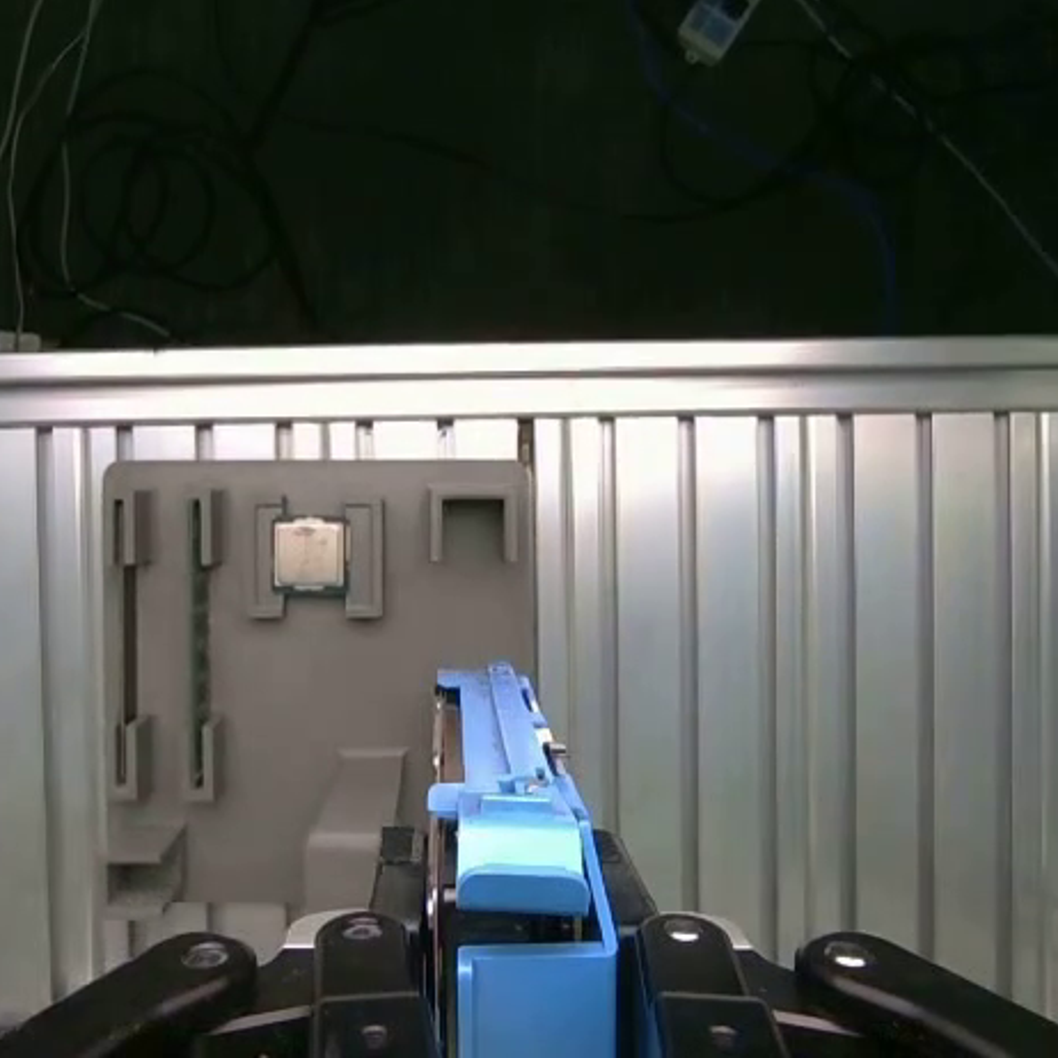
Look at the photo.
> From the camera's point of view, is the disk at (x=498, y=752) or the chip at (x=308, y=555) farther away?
the chip
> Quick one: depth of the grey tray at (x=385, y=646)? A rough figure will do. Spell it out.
seventeen inches
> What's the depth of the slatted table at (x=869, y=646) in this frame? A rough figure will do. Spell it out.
eighteen inches
